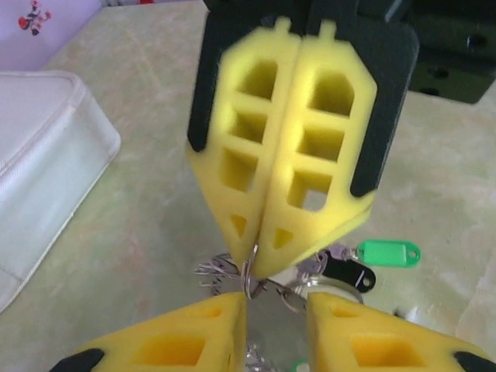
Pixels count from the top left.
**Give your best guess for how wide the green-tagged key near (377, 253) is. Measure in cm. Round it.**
2 centimetres

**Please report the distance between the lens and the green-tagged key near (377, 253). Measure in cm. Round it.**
31 centimetres

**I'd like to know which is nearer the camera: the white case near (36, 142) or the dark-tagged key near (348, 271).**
the dark-tagged key

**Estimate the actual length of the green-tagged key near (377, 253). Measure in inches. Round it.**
2 inches

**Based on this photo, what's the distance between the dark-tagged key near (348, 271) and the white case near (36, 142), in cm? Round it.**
30 centimetres

